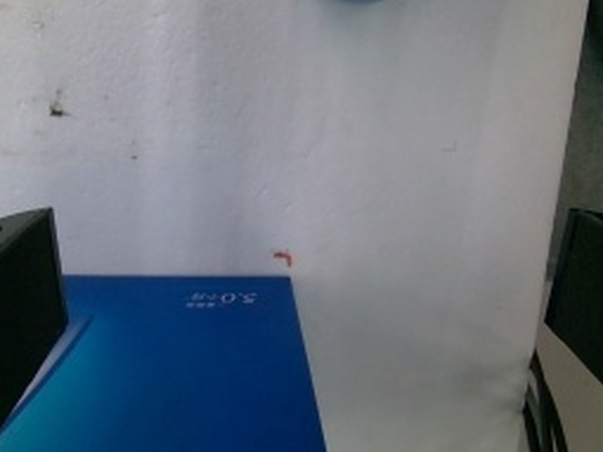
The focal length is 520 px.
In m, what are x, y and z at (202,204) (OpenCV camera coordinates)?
(-0.051, -0.011, 0.260)

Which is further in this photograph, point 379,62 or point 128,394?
point 379,62

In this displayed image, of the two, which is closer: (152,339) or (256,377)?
(256,377)

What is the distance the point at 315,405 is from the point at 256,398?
20 mm

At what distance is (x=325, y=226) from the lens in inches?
10.67

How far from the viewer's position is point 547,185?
279mm

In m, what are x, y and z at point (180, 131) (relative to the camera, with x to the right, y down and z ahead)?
(-0.060, -0.047, 0.249)

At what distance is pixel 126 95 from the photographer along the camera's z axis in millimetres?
241

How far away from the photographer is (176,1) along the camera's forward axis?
232 mm

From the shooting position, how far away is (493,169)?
0.894ft

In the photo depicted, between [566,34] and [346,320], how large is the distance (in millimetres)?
181

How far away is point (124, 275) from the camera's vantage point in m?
0.267

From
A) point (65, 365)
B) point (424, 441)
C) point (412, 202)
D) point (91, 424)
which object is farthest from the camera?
point (424, 441)

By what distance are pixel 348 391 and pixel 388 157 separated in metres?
0.136

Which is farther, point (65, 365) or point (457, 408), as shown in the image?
point (457, 408)

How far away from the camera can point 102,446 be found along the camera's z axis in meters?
0.150

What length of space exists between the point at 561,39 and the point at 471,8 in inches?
1.89

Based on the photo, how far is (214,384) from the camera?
0.183m

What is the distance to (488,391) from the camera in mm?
311

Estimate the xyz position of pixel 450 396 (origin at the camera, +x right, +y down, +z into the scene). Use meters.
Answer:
(0.086, 0.099, 0.309)

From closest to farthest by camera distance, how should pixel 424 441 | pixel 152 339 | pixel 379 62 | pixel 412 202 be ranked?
pixel 152 339, pixel 379 62, pixel 412 202, pixel 424 441

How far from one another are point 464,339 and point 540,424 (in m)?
0.073

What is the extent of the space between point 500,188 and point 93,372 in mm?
215
